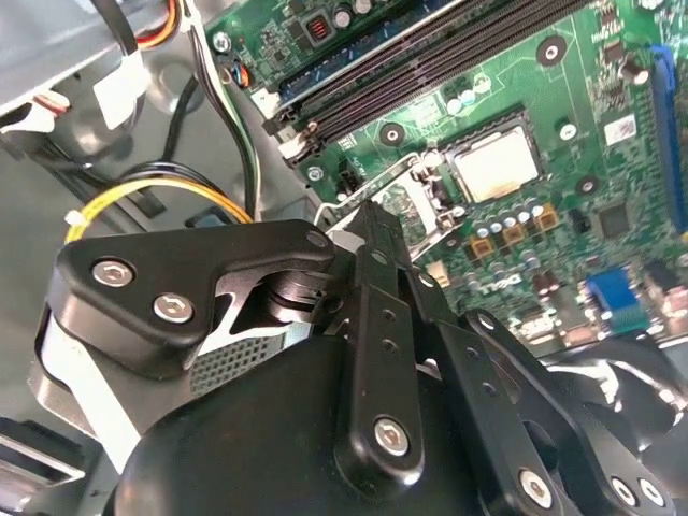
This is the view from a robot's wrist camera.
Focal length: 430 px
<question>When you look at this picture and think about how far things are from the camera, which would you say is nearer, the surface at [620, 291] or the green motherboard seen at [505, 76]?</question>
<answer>In the comparison between the surface at [620, 291] and the green motherboard seen at [505, 76], the closer to the camera is the green motherboard seen at [505, 76].</answer>
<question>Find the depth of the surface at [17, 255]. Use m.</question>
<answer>From the lens, the surface at [17, 255] is about 0.185m away.</answer>
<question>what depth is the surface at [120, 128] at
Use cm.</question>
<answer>From the lens, the surface at [120, 128] is about 22.0cm away.</answer>
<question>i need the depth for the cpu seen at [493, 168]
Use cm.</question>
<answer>In this image, the depth of the cpu seen at [493, 168] is roughly 20.9cm.</answer>
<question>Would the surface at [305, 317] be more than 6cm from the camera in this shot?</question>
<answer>yes</answer>
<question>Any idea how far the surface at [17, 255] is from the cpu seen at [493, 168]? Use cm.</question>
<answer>The estimated distance from the cpu seen at [493, 168] to the surface at [17, 255] is 22.3cm.</answer>
